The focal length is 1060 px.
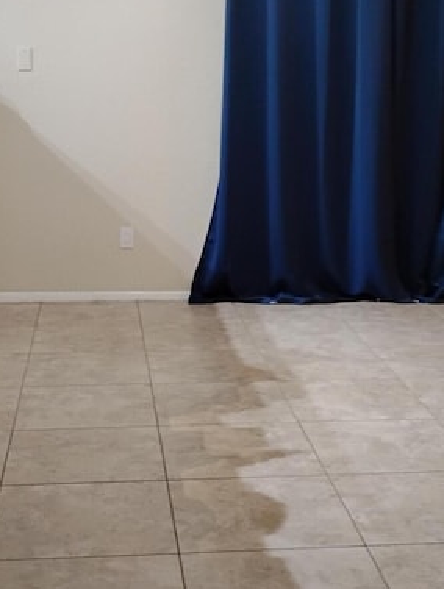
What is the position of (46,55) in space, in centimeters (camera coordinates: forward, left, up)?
(515, 85, 115)

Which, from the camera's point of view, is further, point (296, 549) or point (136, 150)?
point (136, 150)

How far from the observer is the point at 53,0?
509cm

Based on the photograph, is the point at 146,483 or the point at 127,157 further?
the point at 127,157

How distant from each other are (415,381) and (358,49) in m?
1.81

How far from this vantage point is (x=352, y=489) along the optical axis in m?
3.08

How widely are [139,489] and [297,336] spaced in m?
1.86

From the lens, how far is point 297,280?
5356 mm

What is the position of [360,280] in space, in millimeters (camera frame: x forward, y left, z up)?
(5365, -700, 70)

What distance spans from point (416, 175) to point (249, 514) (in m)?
2.85

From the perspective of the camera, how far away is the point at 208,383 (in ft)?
13.4

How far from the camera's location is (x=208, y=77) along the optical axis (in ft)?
17.2

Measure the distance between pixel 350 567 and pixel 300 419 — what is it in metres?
1.12

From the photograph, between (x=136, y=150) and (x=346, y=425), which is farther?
(x=136, y=150)

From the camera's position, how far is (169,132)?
5.30 meters

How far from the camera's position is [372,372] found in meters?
4.26

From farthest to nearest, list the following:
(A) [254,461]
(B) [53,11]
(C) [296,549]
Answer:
(B) [53,11]
(A) [254,461]
(C) [296,549]

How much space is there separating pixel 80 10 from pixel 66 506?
295 centimetres

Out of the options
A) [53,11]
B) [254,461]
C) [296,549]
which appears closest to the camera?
[296,549]

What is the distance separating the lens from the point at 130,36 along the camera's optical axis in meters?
5.18

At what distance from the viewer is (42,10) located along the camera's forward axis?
510cm

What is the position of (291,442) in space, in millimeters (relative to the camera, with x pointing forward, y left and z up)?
(3460, -228, -487)

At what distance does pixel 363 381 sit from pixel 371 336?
689 millimetres
